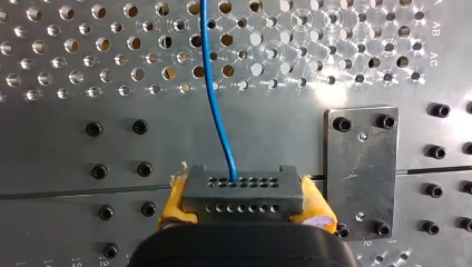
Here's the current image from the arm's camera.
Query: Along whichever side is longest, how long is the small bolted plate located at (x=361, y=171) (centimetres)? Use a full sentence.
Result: Based on the photo, the length of the small bolted plate located at (x=361, y=171) is estimated at 10.0 centimetres.
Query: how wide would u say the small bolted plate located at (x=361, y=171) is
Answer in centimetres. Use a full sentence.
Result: The physical width of the small bolted plate located at (x=361, y=171) comes out to 5.1 centimetres.
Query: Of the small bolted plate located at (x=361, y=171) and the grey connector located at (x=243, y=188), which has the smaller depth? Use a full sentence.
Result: Depth-wise, of the small bolted plate located at (x=361, y=171) and the grey connector located at (x=243, y=188), the nearer is the grey connector.
